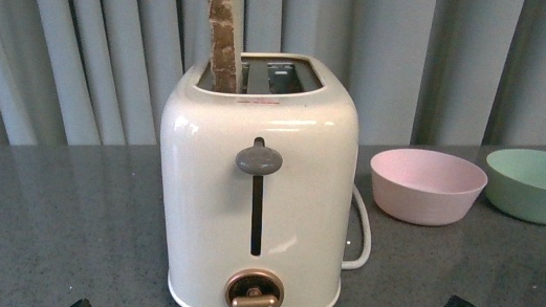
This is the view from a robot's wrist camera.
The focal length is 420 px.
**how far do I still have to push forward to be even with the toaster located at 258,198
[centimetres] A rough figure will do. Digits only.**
13

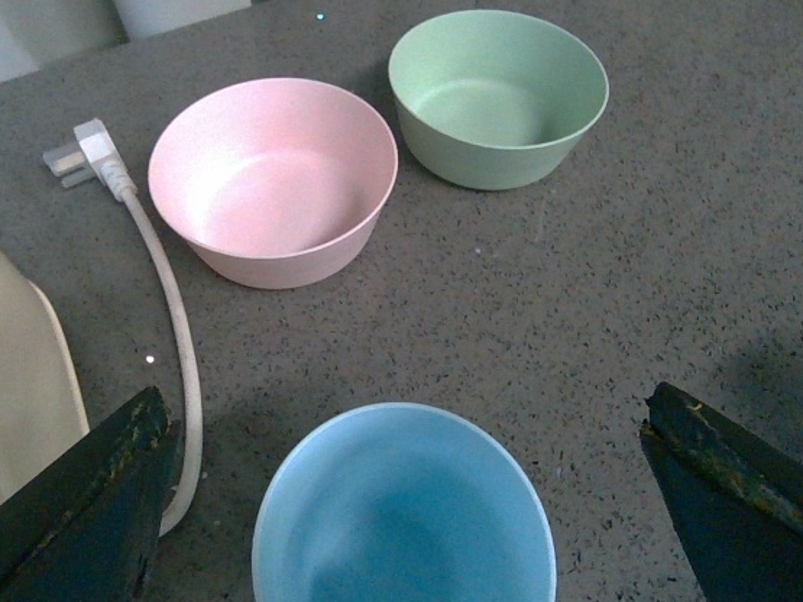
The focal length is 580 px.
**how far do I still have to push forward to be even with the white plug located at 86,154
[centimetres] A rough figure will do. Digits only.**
22

